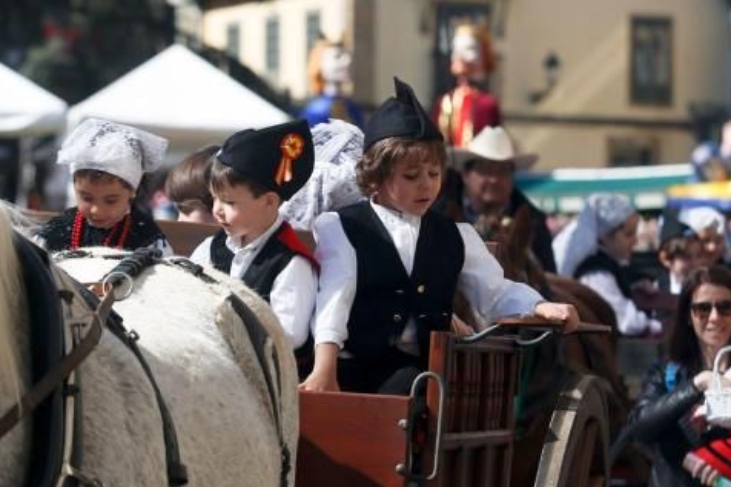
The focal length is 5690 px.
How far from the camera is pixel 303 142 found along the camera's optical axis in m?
14.4

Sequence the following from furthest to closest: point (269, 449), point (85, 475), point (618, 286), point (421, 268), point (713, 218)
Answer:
point (713, 218)
point (618, 286)
point (421, 268)
point (269, 449)
point (85, 475)

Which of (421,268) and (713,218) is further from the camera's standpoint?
(713,218)

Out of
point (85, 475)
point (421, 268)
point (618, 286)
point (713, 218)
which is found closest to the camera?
point (85, 475)

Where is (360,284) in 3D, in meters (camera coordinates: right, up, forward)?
(-0.01, -0.11, 14.72)

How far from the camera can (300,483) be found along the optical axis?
13.9m

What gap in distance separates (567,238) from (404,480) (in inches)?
555

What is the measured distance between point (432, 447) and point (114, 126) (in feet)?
3.85

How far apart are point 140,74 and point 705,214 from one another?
16.0 ft

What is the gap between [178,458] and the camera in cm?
1134

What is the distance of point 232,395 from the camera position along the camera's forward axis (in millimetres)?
12336

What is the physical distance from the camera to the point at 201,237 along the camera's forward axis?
15.9 meters

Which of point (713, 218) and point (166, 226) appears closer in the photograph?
point (166, 226)

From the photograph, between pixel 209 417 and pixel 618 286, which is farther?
pixel 618 286

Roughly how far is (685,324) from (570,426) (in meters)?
2.63

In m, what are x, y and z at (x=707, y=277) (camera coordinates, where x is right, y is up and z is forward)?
(1.07, -0.11, 17.80)

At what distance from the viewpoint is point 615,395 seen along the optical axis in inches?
757

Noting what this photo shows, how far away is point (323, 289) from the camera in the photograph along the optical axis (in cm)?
1459

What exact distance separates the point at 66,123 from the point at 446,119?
11.3 metres

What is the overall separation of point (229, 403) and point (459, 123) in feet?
45.6

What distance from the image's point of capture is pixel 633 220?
1111 inches

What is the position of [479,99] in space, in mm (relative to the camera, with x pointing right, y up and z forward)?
(527, 664, 26176)

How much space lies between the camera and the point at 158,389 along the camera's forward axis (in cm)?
1161
